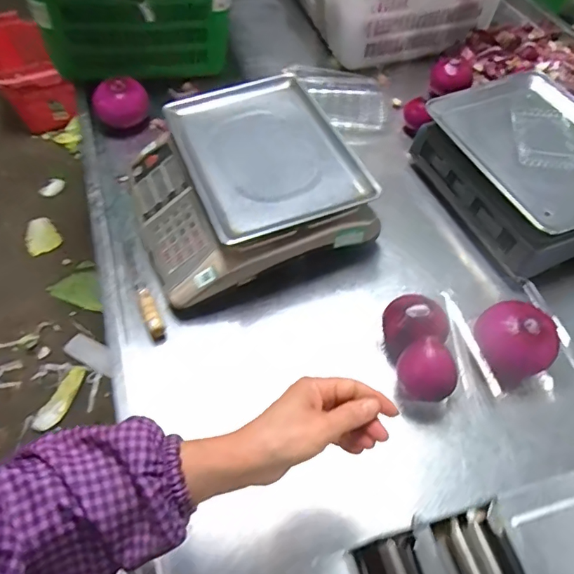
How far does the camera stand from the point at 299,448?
1.183ft

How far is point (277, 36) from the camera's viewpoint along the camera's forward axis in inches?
49.78

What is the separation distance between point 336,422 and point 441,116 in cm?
60.1

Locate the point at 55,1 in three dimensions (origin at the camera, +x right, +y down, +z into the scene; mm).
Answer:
(-401, -493, 817)

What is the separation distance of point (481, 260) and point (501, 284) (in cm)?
5.4

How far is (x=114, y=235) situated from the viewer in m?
0.769

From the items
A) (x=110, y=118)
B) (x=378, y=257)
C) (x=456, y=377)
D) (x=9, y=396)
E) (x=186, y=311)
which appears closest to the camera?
(x=456, y=377)

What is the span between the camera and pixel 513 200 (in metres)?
0.692

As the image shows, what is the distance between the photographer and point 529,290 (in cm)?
65.6

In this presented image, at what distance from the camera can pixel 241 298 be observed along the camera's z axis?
71.4 cm

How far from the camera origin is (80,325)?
1563mm

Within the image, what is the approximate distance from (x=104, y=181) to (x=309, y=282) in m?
0.426

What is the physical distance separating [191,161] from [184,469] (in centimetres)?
50.2

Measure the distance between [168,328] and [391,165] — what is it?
21.89 inches

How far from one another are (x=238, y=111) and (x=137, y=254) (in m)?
0.289

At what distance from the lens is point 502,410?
0.620 meters

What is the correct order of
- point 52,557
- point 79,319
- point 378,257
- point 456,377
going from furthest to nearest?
point 79,319 > point 378,257 > point 456,377 > point 52,557

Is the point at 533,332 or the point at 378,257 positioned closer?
the point at 533,332

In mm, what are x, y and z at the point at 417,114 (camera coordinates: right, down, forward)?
(252, -335, 916)

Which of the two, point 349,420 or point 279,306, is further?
point 279,306

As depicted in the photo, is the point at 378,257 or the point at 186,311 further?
the point at 378,257

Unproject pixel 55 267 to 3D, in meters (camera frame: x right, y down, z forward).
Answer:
(-0.851, -0.074, 1.740)

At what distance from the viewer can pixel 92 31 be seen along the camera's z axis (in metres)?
0.867
